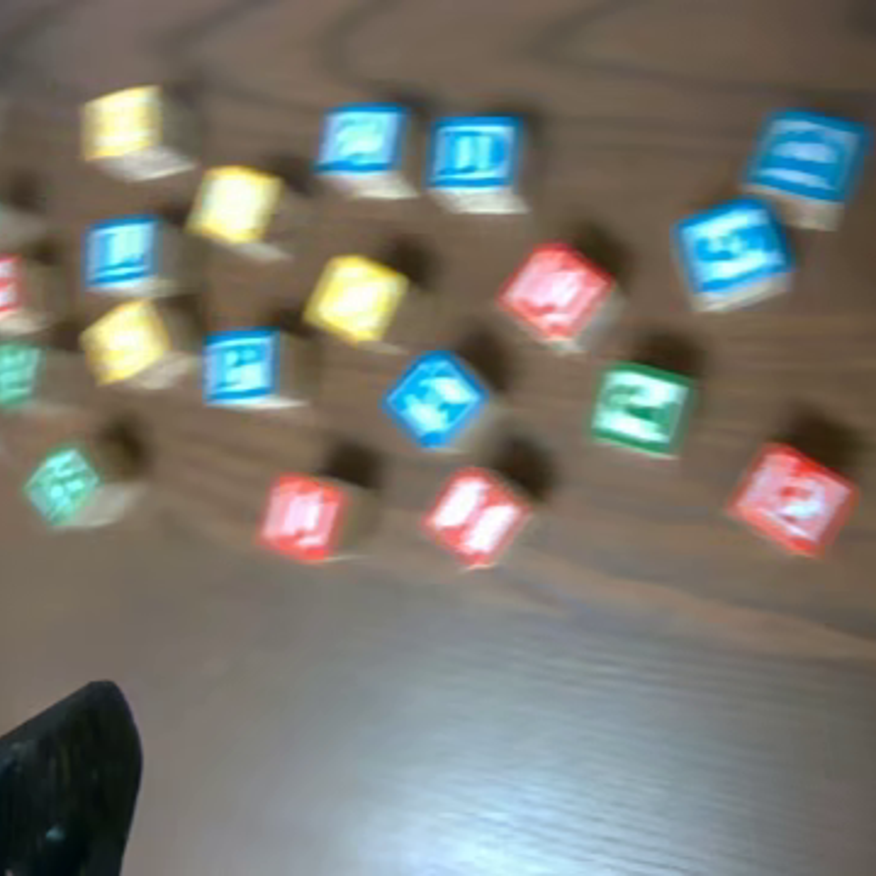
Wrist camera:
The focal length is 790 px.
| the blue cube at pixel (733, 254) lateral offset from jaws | Right by 8 cm. |
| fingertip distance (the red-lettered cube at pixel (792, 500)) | 21 cm. |
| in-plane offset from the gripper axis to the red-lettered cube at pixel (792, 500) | Right by 10 cm; down by 6 cm. |
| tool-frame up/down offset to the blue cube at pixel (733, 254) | Up by 1 cm. |
